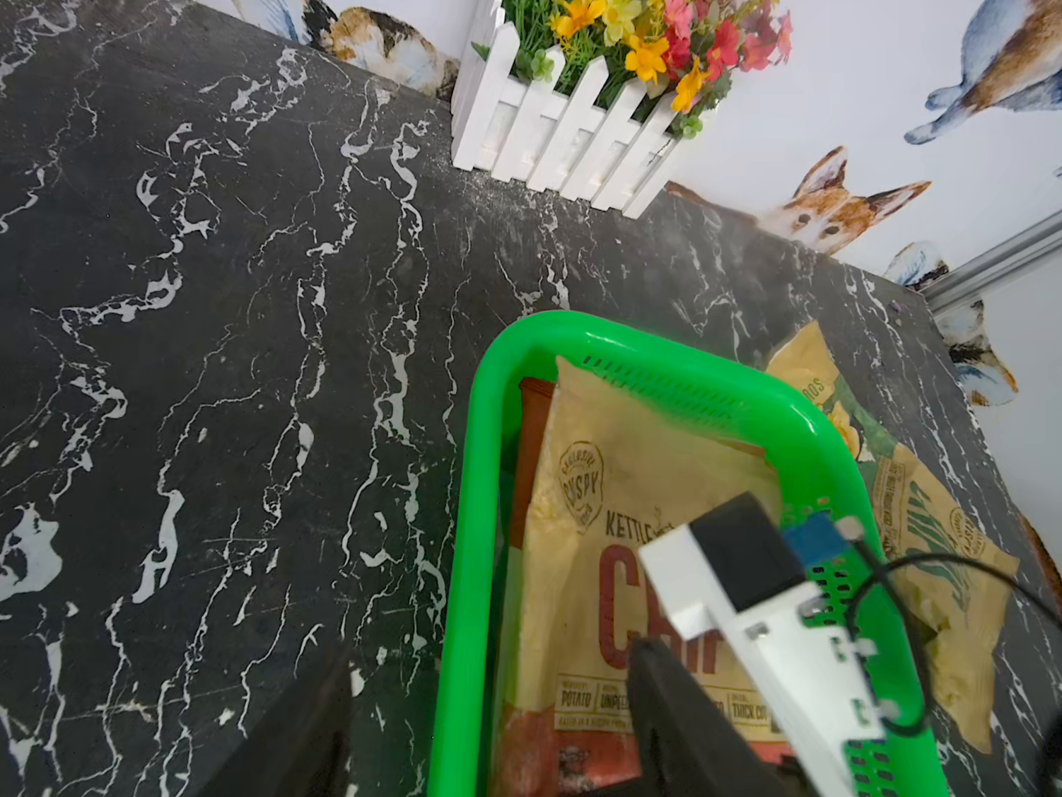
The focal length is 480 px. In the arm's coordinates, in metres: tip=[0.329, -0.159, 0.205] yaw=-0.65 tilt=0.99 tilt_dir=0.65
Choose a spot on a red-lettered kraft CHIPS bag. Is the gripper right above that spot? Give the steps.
Red-lettered kraft CHIPS bag: pixel (628, 477)
Spot straight below the gripper: (363, 658)
Error right in the image ≈ 0.123 m
Error up in the image ≈ 0.084 m
Image right, in the arm's axes = (cos(yaw), sin(yaw)) = (cos(-0.65), sin(-0.65)) = (0.796, -0.605)
Image up, in the arm's axes = (-sin(yaw), cos(yaw)) = (0.605, 0.796)
Move = error right * image right + error up * image up = 0.123 * (0.796, -0.605) + 0.084 * (0.605, 0.796) = (0.149, -0.008) m
Target = tip + move = (0.329, -0.159) + (0.149, -0.008) = (0.478, -0.167) m
Length of the move = sqrt(0.149^2 + (-0.008)^2) = 0.149 m
Lined up (within 0.02 m)? 0.149 >= 0.02, so no
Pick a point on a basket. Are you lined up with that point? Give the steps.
Basket: pixel (708, 392)
Spot straight below the gripper: (363, 658)
Error right in the image ≈ 0.192 m
Error up in the image ≈ 0.144 m
Image right, in the arm's axes = (cos(yaw), sin(yaw)) = (cos(-0.65), sin(-0.65)) = (0.796, -0.605)
Image up, in the arm's axes = (-sin(yaw), cos(yaw)) = (0.605, 0.796)
Move = error right * image right + error up * image up = 0.192 * (0.796, -0.605) + 0.144 * (0.605, 0.796) = (0.240, -0.002) m
Target = tip + move = (0.329, -0.159) + (0.240, -0.002) = (0.569, -0.161) m
Length of the move = sqrt(0.240^2 + (-0.002)^2) = 0.240 m
Lined up (within 0.02 m)? 0.240 >= 0.02, so no
